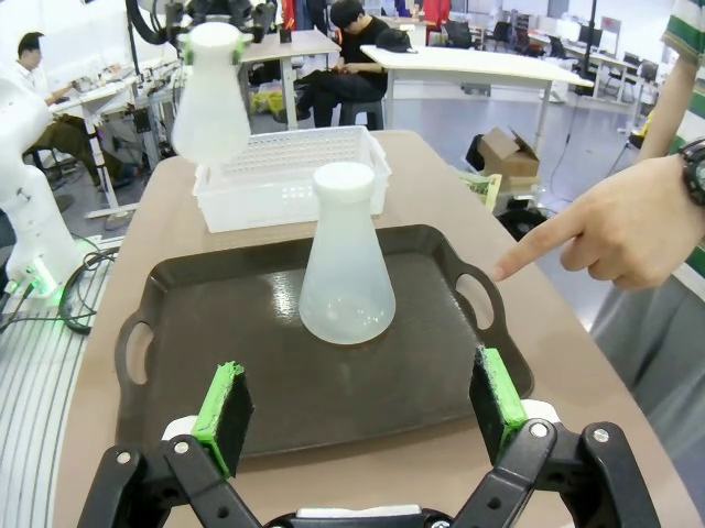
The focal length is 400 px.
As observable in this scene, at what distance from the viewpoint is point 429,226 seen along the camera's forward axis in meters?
0.530

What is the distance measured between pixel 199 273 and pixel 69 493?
31.3 centimetres

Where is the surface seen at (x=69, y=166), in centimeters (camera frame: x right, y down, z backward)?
(-270.8, -101.9, -302.7)

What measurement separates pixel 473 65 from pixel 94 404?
1945mm

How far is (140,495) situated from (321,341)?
0.336 m

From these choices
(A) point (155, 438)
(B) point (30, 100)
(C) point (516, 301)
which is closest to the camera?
(A) point (155, 438)

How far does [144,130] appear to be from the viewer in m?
2.074

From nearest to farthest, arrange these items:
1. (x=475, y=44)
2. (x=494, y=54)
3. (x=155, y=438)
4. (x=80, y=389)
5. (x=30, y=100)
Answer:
(x=155, y=438) < (x=80, y=389) < (x=30, y=100) < (x=494, y=54) < (x=475, y=44)

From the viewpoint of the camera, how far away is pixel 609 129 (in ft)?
12.308

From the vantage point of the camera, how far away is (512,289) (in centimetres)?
47.6

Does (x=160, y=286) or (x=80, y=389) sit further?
(x=160, y=286)

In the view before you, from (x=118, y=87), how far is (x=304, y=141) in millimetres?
1925

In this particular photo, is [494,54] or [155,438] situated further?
[494,54]

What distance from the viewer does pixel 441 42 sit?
539.5 cm

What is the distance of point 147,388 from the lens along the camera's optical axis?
361mm

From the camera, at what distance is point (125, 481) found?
0.255 ft

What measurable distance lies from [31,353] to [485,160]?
2.283m

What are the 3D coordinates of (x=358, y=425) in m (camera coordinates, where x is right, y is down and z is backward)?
(0.004, 0.136, -0.340)

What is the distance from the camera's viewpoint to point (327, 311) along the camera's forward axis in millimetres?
386

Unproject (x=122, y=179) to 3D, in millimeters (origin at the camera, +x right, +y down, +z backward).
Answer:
(-1756, -711, -2626)

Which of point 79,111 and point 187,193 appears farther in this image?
point 79,111

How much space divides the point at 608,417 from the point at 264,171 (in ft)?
2.211

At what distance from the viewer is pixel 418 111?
3726 mm
